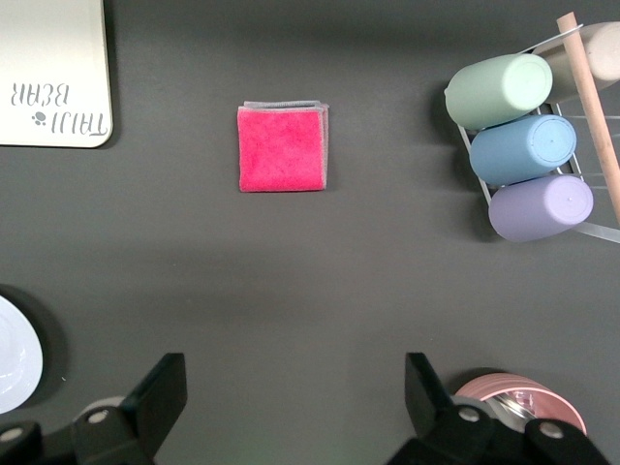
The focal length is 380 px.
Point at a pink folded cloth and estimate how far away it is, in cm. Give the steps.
Position in the image: (282, 148)
Opposite edges: (238, 146), (327, 146)
Apparent span = 327 - 238 = 89 px
Real span ≈ 12.1 cm
Depth = focal length * real span / apparent span = 380 * 12.1 / 89 = 51.7 cm
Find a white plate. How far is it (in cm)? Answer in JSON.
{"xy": [16, 353], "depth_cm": 58.8}
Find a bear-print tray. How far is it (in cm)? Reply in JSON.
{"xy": [53, 73], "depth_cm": 50.9}
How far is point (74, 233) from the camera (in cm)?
55.9
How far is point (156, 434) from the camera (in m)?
0.124
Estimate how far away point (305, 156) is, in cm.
50.9
